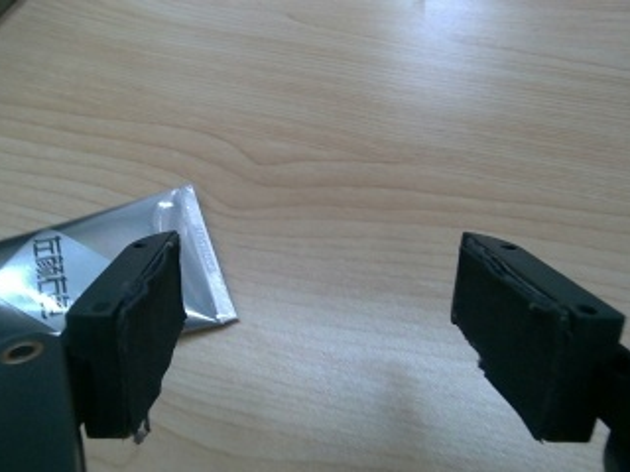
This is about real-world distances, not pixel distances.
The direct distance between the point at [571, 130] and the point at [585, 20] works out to 82 mm.
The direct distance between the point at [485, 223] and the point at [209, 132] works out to 127 mm.
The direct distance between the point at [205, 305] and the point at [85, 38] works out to 190 mm.
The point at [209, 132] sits 198 mm from the camera.
